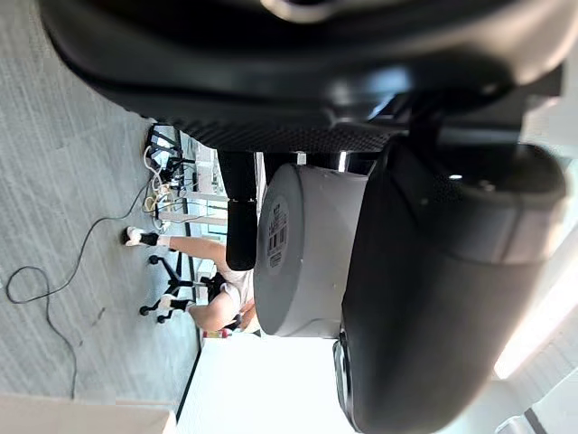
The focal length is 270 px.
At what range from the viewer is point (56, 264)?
3.472 ft

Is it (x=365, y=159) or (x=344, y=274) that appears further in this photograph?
(x=365, y=159)

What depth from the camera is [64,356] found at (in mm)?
1160

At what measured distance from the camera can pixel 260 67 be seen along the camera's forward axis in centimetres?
4.2

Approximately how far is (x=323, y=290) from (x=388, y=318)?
27 mm

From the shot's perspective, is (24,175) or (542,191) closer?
(542,191)

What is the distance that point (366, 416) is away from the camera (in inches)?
2.56

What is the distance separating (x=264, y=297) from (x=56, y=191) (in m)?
1.31

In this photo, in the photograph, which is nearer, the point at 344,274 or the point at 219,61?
the point at 219,61

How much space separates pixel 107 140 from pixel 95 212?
0.35 meters

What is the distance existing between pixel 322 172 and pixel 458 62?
0.187 ft

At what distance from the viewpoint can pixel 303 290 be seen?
0.263ft

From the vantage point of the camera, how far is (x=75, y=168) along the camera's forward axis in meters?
1.09

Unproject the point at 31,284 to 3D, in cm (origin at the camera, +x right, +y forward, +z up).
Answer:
(-98.1, 94.9, -19.7)

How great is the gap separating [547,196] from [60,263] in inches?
57.60

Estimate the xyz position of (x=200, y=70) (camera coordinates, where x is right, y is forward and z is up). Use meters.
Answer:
(-0.016, 0.043, 0.025)

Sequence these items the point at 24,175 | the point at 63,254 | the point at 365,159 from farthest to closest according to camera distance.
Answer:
1. the point at 63,254
2. the point at 24,175
3. the point at 365,159

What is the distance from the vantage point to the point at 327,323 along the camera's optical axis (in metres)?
0.08

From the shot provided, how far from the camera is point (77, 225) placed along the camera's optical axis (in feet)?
3.76

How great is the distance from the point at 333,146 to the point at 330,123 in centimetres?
3.1

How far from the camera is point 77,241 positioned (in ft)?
3.80

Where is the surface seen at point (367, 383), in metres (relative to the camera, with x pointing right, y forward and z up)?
(0.015, 0.062, -0.036)

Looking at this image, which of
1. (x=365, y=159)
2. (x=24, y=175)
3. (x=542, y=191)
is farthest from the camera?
(x=24, y=175)
